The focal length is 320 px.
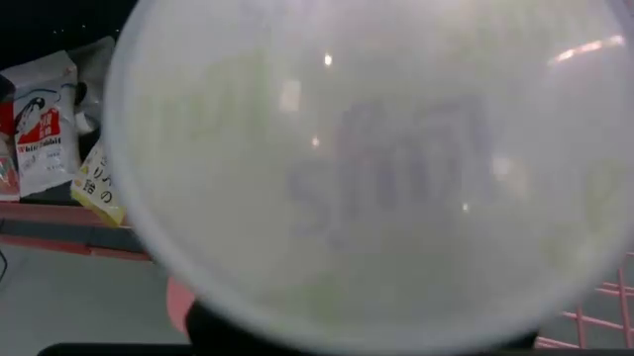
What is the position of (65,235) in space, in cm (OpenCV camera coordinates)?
(-79.3, 18.6, 103.1)

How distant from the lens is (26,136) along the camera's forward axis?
20.09 inches

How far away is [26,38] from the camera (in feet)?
1.927

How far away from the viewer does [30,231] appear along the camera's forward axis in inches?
43.06

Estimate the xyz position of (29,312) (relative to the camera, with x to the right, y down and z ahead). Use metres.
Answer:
(-0.967, 0.459, 1.100)

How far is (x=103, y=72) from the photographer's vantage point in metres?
0.544

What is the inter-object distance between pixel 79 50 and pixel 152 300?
70.2 centimetres

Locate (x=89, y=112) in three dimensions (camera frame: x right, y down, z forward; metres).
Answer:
(-0.354, -0.103, 0.510)

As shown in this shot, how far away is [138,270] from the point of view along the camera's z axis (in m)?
0.988

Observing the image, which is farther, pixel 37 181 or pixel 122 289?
pixel 122 289

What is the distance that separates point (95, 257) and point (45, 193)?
67.0 centimetres

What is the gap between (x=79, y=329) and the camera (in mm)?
1011

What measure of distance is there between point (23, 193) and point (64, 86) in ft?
0.617

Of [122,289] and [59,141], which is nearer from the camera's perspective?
[59,141]

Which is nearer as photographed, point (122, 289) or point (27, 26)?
point (27, 26)

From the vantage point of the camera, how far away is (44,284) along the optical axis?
111.2cm

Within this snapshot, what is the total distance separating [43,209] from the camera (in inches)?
20.40

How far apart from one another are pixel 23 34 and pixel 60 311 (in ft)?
2.940

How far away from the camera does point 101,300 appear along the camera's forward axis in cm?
101.1

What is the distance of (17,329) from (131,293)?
494 mm

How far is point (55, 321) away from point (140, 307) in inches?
13.80
